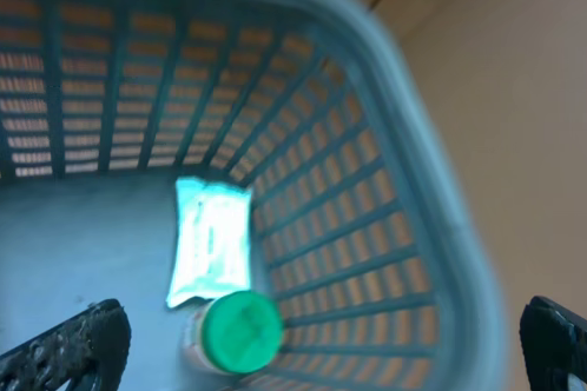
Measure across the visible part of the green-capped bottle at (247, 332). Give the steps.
Real size ≈ 8.8 cm
Edge pixels: (185, 332), (282, 332)
Size in the image = 282 - 185 = 97 px
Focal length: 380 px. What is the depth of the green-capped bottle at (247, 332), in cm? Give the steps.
Depth = focal length · real size / size in the image = 380 · 8.8 / 97 = 34.5 cm
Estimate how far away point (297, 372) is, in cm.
32.8
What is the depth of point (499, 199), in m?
0.548
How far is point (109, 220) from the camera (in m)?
0.377
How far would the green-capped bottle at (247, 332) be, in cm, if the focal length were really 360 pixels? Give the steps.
Depth = focal length · real size / size in the image = 360 · 8.8 / 97 = 32.7 cm
